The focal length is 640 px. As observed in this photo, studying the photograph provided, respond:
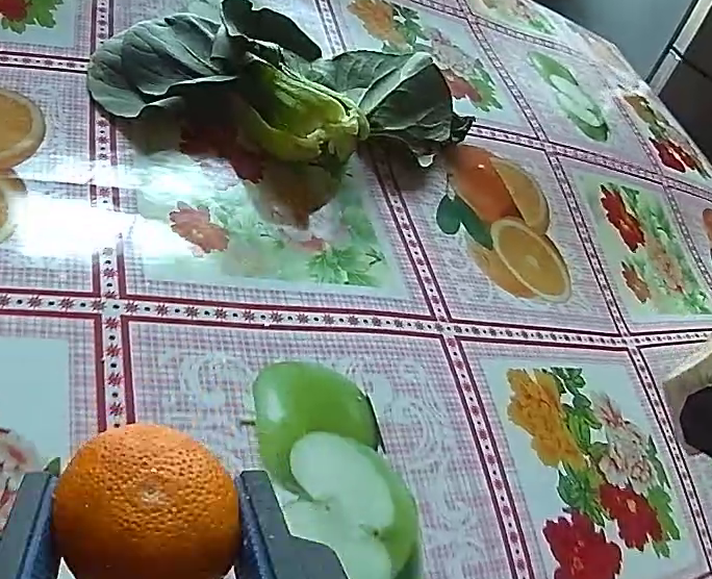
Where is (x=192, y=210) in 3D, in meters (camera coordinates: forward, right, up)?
(0.223, -0.058, 0.028)

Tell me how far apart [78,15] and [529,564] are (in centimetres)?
28.6

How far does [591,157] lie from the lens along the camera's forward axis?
1.263ft

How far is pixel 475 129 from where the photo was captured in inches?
13.35

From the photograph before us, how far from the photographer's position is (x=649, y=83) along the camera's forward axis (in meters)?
1.34

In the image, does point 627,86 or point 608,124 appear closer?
point 608,124

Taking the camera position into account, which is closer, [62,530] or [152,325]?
[62,530]

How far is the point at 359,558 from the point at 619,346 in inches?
7.54

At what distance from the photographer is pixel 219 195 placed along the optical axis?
0.23 metres

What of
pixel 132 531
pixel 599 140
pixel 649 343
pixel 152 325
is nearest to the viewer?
pixel 132 531

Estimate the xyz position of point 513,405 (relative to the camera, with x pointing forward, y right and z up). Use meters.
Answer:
(0.237, 0.062, -0.042)

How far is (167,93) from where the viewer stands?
0.786 feet

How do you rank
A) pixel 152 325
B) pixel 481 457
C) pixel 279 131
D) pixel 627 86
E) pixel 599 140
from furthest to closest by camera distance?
1. pixel 627 86
2. pixel 599 140
3. pixel 279 131
4. pixel 481 457
5. pixel 152 325

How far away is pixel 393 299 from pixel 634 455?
129mm

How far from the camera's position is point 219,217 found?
0.743 ft

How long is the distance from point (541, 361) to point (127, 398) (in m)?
0.17

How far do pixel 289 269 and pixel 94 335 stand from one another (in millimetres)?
77

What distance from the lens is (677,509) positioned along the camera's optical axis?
0.818 feet

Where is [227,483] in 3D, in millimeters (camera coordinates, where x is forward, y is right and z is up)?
(108, -22, -34)

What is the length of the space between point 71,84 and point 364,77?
0.466 ft

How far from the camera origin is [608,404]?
0.27 metres

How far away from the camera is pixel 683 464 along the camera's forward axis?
269 mm
